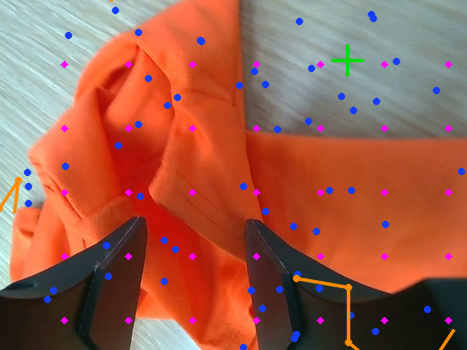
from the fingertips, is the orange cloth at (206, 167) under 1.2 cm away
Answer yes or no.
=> No
